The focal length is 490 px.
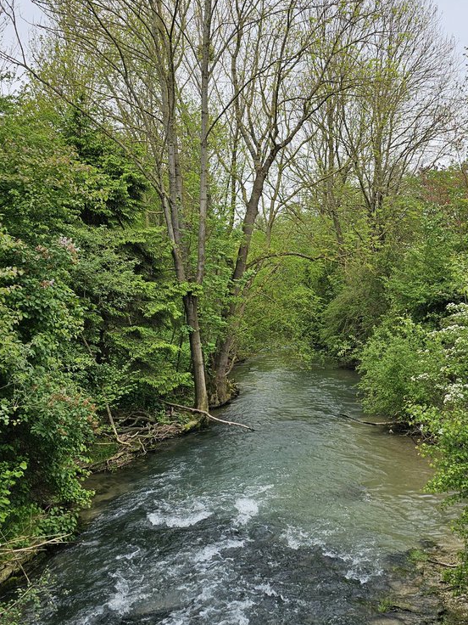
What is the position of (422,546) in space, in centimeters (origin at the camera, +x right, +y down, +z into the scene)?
(290, 356, 746)

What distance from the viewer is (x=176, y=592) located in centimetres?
676

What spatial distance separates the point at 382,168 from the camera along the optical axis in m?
23.2

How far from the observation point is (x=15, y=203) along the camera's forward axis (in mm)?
8618

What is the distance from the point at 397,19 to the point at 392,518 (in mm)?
19676

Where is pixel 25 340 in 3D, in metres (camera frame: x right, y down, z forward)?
(-3.42, 0.45, 8.46)

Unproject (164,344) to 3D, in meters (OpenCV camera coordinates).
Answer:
(-1.80, 0.82, 13.16)

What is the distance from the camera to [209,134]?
16816mm

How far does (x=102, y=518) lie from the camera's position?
30.1 ft

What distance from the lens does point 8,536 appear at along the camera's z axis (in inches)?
288

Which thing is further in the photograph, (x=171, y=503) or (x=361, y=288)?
(x=361, y=288)

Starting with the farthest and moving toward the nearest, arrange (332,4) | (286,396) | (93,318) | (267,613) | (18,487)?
(286,396) > (332,4) > (93,318) > (18,487) > (267,613)

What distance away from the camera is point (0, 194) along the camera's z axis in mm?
8625

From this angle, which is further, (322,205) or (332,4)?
(322,205)

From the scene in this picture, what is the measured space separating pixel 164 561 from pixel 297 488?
10.7 ft

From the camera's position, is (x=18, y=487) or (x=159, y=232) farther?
(x=159, y=232)

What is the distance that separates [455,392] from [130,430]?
9890mm

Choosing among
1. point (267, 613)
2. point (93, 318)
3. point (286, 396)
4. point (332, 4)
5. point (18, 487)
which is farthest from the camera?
point (286, 396)

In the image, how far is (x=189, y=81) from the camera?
59.4 feet

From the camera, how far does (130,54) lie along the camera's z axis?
50.4ft

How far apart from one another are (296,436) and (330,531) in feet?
16.9

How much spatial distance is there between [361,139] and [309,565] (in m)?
20.1

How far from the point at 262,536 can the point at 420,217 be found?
41.0 ft
